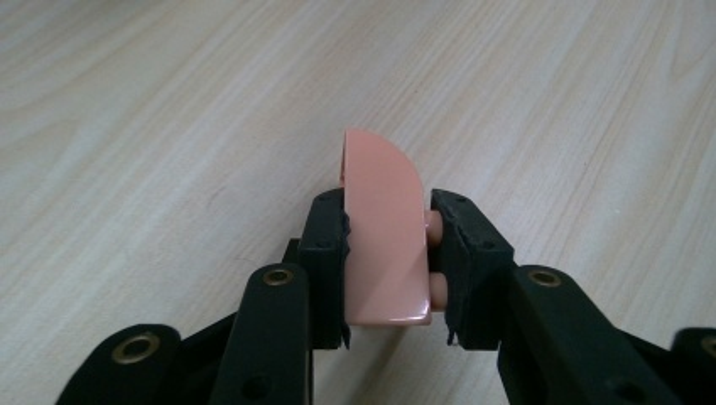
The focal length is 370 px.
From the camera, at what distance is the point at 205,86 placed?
0.450 feet

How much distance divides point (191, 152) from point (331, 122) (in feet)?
0.17

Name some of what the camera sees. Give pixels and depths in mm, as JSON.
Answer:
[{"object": "pale wood-grain counter", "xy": [171, 102], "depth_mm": 134}]

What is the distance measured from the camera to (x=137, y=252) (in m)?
0.12

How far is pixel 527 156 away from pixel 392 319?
89 mm

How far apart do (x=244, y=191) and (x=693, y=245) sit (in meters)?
0.16

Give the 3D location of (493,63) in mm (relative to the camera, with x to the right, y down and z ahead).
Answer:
(56, -57, 149)

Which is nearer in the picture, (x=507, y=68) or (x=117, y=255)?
(x=117, y=255)

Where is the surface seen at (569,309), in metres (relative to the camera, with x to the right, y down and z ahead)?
(0.036, 0.018, 0.062)

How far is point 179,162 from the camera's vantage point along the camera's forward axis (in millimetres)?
126

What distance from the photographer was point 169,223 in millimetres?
119

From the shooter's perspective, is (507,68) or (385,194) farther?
(507,68)

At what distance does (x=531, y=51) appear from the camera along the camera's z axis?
0.15 meters

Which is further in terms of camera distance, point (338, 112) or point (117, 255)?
point (338, 112)

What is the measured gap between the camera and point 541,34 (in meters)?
0.16

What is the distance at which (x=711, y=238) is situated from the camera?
0.13m

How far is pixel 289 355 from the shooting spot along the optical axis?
53mm

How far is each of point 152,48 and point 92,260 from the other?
8.3 cm
